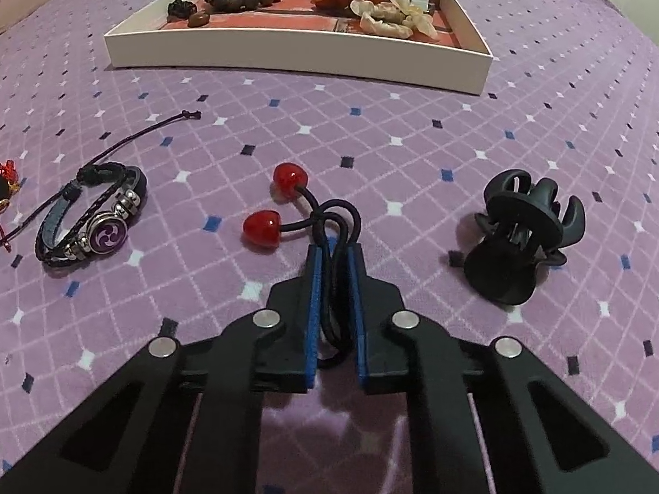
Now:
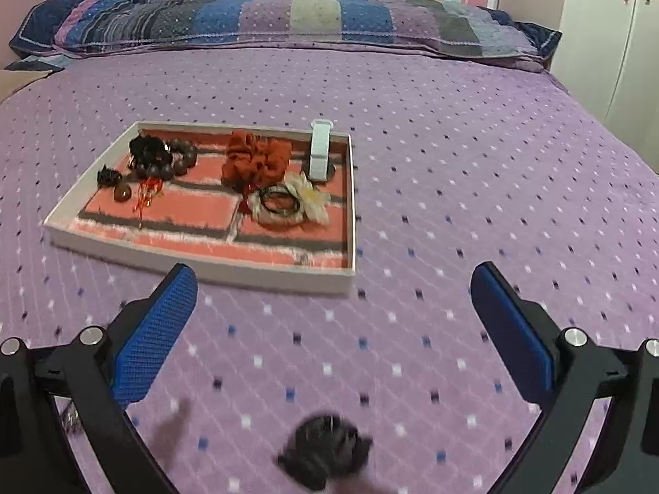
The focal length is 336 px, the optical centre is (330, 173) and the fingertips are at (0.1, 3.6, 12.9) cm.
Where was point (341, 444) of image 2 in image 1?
[552, 203]
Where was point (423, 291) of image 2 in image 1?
[551, 104]
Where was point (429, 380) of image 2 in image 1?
[586, 180]
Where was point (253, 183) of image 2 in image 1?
out of view
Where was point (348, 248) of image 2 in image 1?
[473, 50]
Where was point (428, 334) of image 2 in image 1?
[569, 139]
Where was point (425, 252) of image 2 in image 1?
[540, 77]
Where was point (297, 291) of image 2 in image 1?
[424, 84]
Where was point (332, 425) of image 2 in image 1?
[523, 188]
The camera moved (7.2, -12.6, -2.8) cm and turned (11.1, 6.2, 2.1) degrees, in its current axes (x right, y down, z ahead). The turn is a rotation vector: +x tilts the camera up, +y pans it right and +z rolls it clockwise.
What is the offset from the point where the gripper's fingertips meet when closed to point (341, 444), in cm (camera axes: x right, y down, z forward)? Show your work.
Match in image 1: (552, 203)
Lens distortion: too large to triangulate
Depth by eye ~ 14.5 cm
Right of the camera ~ 0.6 cm
Down from the camera ~ 15.5 cm
Offset = (right, down, depth) - fingertips = (0.6, 15.5, 14.5) - (0.1, 3.6, 12.9) = (0.5, 11.9, 1.6) cm
Would closing now pinch that exact spot? no
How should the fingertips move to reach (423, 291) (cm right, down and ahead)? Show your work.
Match in image 1: (551, 104)
Lens distortion: too large to triangulate
Depth by eye ~ 28.7 cm
Right of the camera ~ 8.6 cm
Down from the camera ~ 10.9 cm
Offset = (right, down, depth) - fingertips = (8.6, 10.9, 28.7) - (0.1, 3.6, 12.9) = (8.5, 7.3, 15.8) cm
Would closing now pinch that exact spot? no
